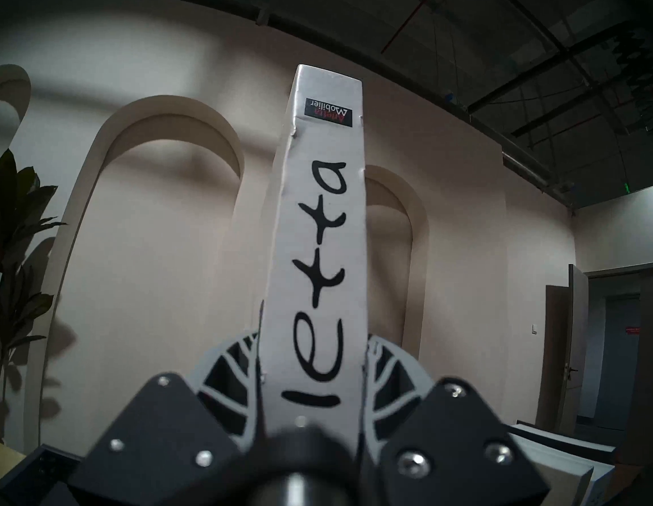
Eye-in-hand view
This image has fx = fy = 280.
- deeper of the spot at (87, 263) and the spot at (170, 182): The spot at (170, 182)
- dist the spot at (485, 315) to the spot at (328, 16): 3.83 m
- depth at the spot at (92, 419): 1.12 m
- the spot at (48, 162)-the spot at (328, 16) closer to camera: The spot at (48, 162)
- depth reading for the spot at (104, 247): 1.31 m
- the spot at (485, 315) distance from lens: 1.98 m
